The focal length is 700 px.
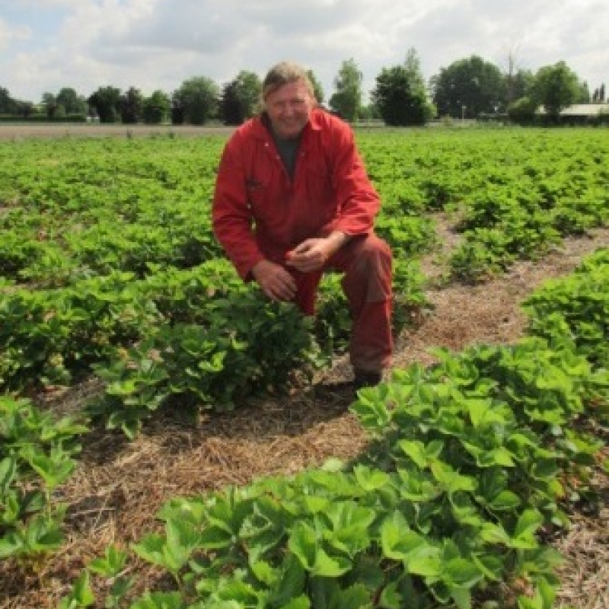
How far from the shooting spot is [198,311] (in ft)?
14.4

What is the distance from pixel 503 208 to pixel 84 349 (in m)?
5.78

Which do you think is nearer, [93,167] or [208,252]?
[208,252]

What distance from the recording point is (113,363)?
12.3 ft

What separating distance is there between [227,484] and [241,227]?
1.55 metres

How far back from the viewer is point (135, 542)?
2699mm

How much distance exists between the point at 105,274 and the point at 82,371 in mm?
2300

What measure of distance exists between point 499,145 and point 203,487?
763 inches

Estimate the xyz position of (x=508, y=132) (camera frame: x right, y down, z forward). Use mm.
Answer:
(10937, -9220, 37500)

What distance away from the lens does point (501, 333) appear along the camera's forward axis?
5043mm

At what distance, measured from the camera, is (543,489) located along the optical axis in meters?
2.57

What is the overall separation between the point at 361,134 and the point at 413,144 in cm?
1614

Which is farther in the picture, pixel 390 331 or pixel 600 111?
pixel 600 111

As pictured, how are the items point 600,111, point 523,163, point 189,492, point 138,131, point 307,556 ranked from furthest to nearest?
point 600,111 > point 138,131 > point 523,163 > point 189,492 > point 307,556

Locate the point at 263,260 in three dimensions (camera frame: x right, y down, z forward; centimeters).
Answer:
(-22, -24, 382)

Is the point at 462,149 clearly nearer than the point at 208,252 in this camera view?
No

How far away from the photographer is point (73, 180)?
45.7ft

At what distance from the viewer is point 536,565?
227cm

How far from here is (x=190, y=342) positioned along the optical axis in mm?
3457

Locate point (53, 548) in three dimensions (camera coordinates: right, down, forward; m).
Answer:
(-0.83, 0.80, 2.30)

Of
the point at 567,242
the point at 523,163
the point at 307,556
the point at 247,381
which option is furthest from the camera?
the point at 523,163

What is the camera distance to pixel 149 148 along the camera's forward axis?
26.4 metres

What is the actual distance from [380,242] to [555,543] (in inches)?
73.6
